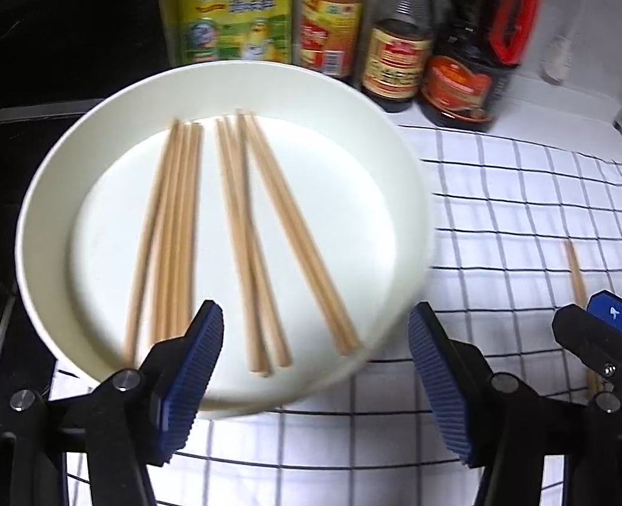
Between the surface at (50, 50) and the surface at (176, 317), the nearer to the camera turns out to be the surface at (176, 317).
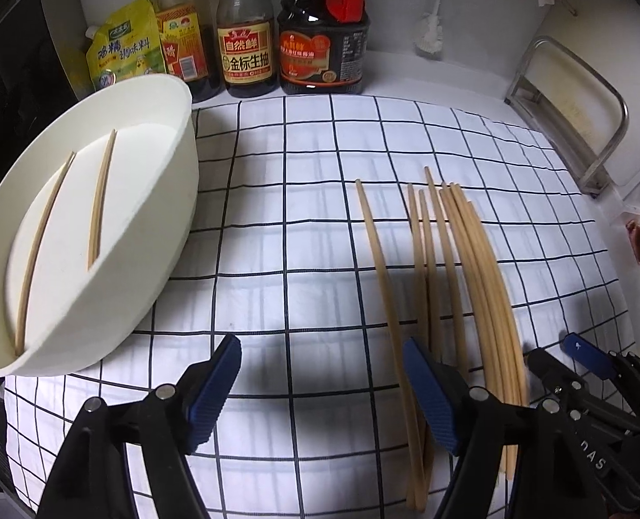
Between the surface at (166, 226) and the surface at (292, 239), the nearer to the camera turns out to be the surface at (166, 226).
